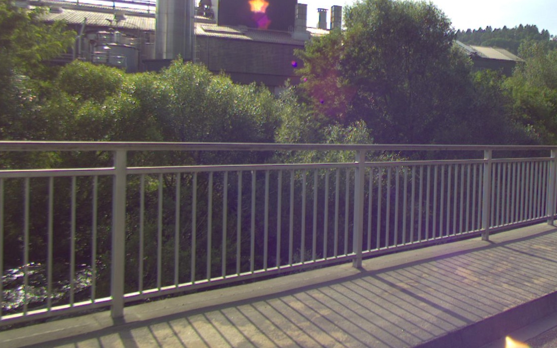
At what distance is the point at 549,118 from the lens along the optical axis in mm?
48428

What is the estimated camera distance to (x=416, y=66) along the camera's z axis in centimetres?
3155

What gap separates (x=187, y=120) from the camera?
23.9m

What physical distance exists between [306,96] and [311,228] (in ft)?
41.6

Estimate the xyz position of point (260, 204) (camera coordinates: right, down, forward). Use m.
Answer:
(-0.71, 1.25, 21.74)

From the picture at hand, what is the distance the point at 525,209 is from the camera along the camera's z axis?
6.72m

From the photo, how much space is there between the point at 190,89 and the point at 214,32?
46885 mm

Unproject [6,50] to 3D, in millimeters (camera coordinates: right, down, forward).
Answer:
(-10492, -4709, 20956)

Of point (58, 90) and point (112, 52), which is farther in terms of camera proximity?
point (112, 52)

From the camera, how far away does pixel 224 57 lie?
215 feet

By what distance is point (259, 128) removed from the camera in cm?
2654

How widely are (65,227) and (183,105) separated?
7.24 meters

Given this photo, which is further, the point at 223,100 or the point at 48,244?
the point at 223,100

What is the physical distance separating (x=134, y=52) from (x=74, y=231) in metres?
34.6

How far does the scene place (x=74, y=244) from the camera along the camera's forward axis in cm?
2333

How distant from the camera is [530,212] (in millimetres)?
6801

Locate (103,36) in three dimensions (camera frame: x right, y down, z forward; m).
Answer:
(-18.91, -14.62, 57.12)

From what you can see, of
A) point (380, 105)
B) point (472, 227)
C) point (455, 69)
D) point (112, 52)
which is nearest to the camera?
point (472, 227)

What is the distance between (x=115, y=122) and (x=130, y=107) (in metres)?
0.82

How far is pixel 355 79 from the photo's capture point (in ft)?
103

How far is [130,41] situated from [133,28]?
15.8 ft

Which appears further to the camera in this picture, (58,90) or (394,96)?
(394,96)

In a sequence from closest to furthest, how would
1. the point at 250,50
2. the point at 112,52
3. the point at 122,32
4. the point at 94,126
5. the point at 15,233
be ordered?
1. the point at 94,126
2. the point at 15,233
3. the point at 112,52
4. the point at 122,32
5. the point at 250,50
